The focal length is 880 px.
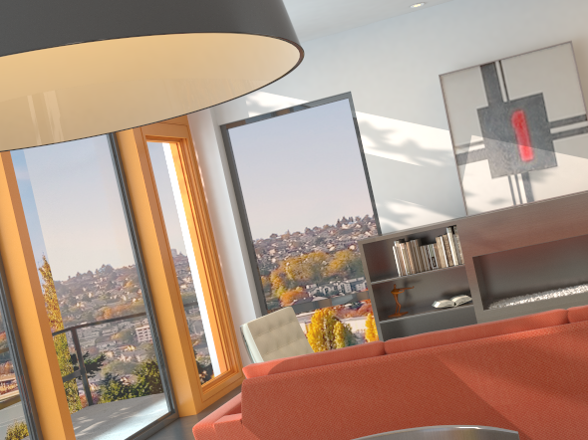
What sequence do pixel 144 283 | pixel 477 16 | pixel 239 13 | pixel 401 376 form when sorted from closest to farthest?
pixel 239 13 → pixel 401 376 → pixel 144 283 → pixel 477 16

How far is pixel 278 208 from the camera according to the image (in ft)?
29.3

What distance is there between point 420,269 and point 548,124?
171cm

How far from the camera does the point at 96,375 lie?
262 inches

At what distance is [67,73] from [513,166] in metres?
6.95

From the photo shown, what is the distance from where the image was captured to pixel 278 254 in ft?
29.3

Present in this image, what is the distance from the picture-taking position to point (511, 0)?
26.5 feet

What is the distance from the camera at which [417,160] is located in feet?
27.6

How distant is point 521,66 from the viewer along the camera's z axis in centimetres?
794

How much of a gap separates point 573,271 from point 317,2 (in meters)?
3.10

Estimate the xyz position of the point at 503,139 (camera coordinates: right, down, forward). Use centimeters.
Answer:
(188, -72, 791)

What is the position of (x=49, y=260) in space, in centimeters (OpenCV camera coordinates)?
(-176, 29, 640)

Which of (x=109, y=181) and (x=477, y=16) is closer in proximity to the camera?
(x=109, y=181)

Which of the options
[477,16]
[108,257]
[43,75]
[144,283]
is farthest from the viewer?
[477,16]

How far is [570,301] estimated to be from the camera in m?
7.42

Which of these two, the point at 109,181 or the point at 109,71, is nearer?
the point at 109,71

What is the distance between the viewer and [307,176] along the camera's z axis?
882 centimetres

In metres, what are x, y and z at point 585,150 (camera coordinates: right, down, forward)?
(2.55, -0.60, 7.67)

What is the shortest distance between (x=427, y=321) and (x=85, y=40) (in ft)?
25.4

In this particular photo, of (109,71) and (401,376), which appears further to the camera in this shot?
(401,376)

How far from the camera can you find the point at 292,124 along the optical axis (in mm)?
8832

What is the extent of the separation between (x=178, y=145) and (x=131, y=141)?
1.10m

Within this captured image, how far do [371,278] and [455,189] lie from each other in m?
1.21
